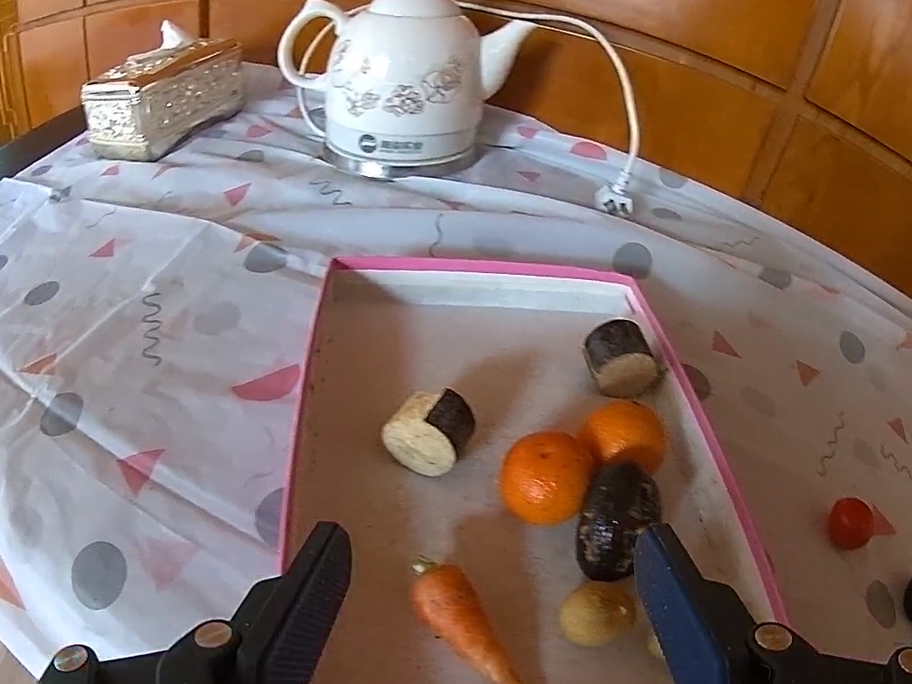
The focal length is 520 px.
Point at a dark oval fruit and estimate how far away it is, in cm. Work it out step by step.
Location: (624, 498)
Opposite edges: (585, 577), (642, 470)
Apparent size = √((642 − 585)² + (577 − 470)²) = 121 px
True size ≈ 4.6 cm
Depth = focal length × true size / apparent size = 520 × 4.6 / 121 = 19.8 cm
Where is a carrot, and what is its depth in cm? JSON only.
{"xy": [445, 599], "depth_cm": 16.9}
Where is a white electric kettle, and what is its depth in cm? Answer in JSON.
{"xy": [407, 80], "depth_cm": 36.3}
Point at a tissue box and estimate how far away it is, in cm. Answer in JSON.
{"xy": [152, 99], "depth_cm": 37.7}
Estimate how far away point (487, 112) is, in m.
0.497
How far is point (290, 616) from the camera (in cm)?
7.8
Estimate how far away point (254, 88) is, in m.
0.531
